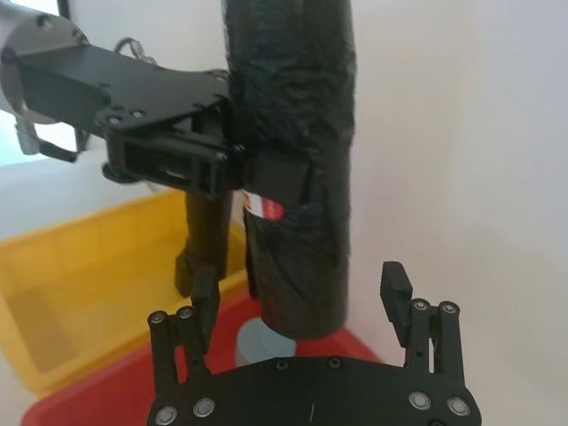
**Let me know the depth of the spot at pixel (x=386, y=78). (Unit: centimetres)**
Approx. 26.2 centimetres.

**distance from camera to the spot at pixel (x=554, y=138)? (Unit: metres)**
Approx. 0.201 metres.

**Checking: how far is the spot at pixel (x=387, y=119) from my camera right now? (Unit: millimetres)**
Approx. 271 millimetres.

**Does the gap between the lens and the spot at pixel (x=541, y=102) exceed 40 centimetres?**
No.

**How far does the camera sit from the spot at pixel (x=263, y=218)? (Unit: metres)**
Approx. 0.159 metres.

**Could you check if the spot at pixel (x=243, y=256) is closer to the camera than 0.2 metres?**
No.

